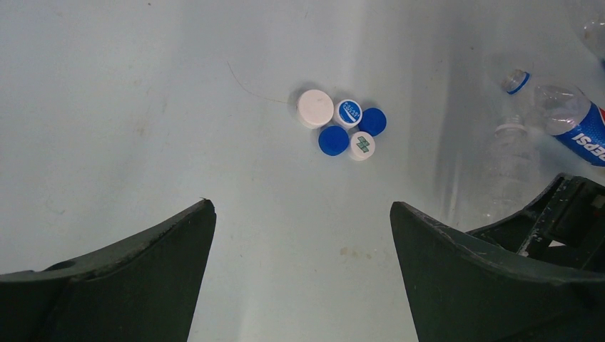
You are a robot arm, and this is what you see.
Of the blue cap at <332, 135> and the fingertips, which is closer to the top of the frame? The blue cap at <332, 135>.
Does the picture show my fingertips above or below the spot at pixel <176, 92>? Below.
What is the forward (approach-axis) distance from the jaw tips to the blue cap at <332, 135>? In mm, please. 150 millimetres.
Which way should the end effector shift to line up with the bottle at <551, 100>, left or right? Right.
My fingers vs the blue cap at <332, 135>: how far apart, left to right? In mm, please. 32 millimetres right.
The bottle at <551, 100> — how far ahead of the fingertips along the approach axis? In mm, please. 226 millimetres.
